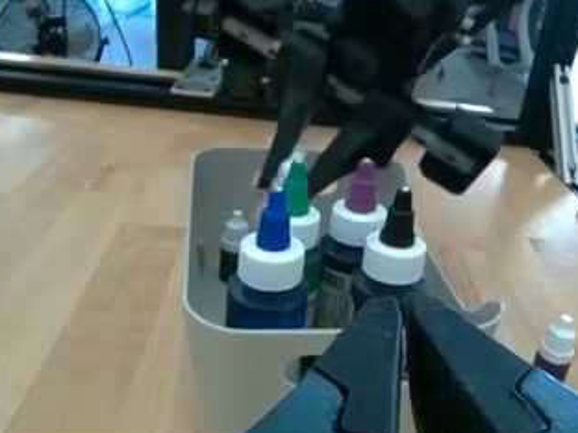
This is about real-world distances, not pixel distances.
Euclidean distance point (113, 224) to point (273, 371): 26.4 cm
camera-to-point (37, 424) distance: 28.6 cm
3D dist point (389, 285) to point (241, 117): 50.4 cm
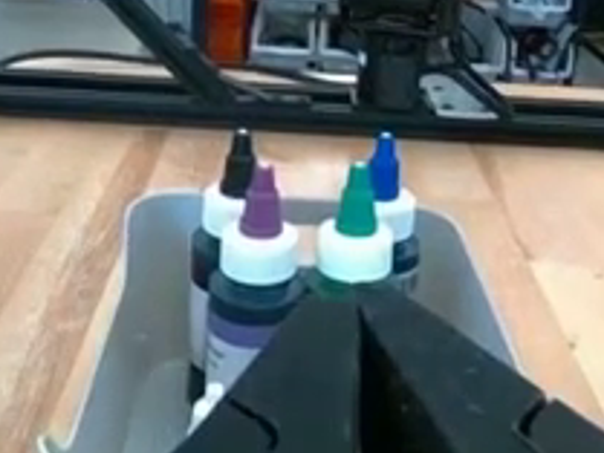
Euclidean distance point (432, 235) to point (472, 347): 30.1 cm
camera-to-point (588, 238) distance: 58.7 cm
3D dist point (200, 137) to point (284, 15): 173.3 cm
